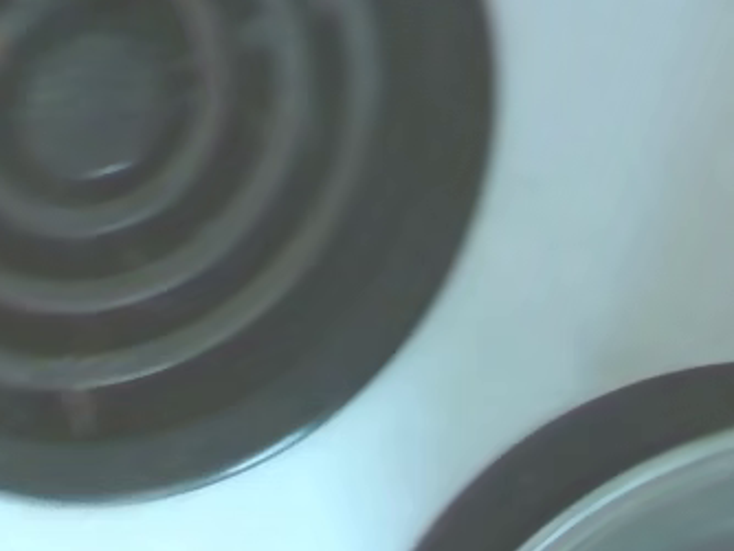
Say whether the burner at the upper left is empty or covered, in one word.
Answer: Empty
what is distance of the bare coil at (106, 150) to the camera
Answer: The image puts the bare coil at (106, 150) at a depth of 32.1 cm.
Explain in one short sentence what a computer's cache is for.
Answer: A cache keeps frequently used data close at hand so it can be accessed faster.
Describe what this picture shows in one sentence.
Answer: A close view of a white stovetop with a dark coil burner at the upper left and part of another round, dark-rimmed area with something pale and curved on it at the lower right.
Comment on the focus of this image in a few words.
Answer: Soft and rather blurry
